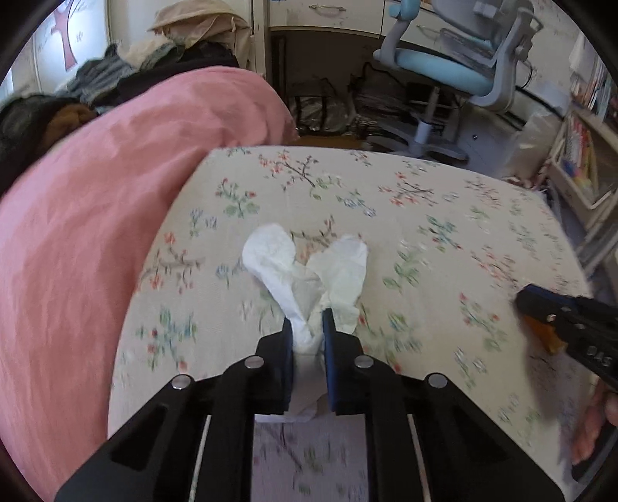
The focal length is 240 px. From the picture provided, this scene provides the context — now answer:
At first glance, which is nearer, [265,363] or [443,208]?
[265,363]

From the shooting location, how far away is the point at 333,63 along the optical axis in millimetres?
1039

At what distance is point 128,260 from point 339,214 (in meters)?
0.172

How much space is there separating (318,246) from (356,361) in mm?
106

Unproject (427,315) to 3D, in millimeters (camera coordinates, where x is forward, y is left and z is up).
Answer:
(145, -81, -39)

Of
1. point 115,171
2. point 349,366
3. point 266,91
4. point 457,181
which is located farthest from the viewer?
point 266,91

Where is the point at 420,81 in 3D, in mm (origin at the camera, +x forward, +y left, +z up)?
(1026, -677, 1086)

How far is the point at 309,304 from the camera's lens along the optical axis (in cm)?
11.6

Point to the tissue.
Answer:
(309,270)

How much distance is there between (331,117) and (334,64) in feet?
1.339

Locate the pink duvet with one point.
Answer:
(97, 193)

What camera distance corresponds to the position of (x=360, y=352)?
0.087 m

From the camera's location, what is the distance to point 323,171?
22.5cm

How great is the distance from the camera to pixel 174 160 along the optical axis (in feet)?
0.670

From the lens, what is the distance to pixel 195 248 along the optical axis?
0.542ft

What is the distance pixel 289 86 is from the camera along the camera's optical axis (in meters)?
1.141

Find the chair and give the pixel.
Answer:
(444,70)

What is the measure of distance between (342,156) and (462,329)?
207 millimetres

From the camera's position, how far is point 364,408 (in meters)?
0.064

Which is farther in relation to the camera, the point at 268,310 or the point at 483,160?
the point at 483,160
